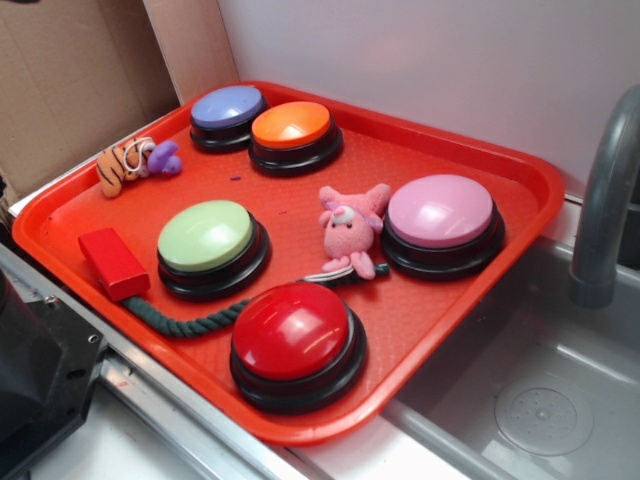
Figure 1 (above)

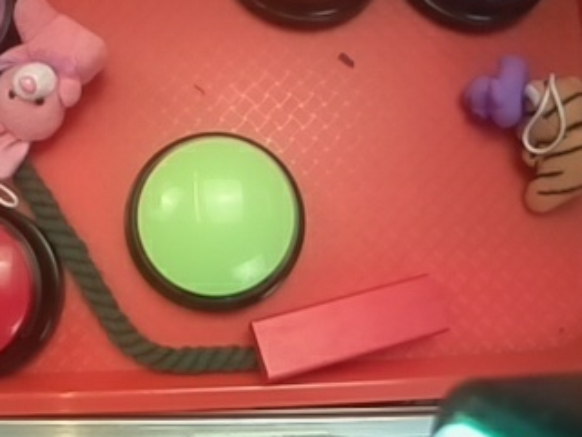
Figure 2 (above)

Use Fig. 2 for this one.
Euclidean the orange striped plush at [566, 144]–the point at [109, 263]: 22.9 centimetres
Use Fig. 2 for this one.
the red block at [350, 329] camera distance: 28.8 centimetres
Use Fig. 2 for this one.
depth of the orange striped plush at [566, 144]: 30.2 centimetres
